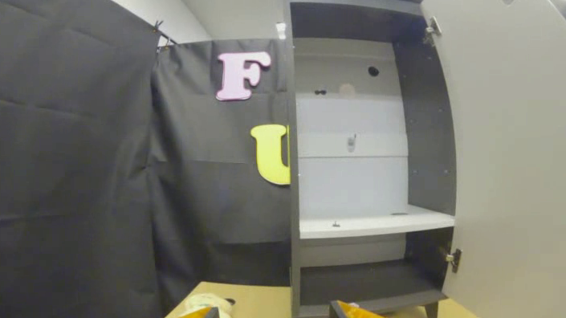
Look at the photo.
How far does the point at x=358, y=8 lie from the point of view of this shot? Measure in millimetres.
approximately 546 millimetres

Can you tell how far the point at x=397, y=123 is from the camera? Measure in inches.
approximately 30.8 inches

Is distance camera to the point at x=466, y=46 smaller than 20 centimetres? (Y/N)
N

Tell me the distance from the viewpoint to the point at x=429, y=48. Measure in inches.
approximately 21.6 inches

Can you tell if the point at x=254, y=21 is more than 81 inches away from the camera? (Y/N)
Y

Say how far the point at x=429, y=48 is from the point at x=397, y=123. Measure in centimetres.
approximately 30.9 centimetres

